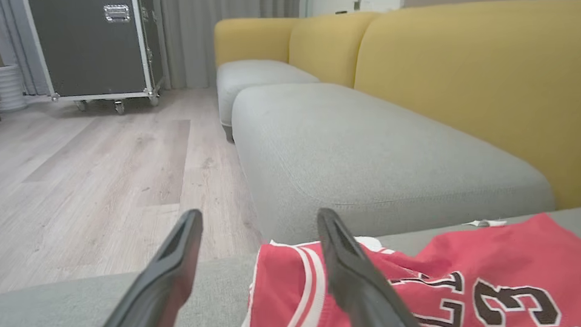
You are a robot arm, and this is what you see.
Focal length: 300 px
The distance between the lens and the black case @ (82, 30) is 1917 millimetres.
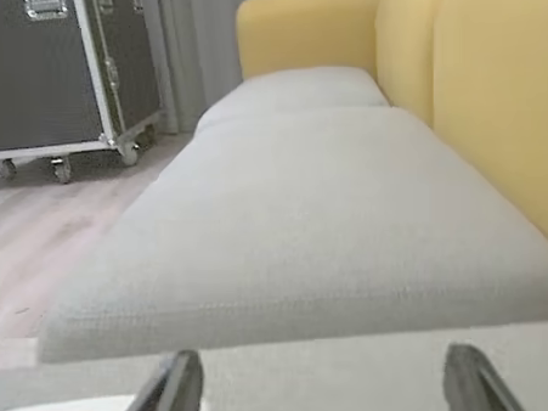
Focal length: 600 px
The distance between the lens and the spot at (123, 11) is 2995 millimetres.
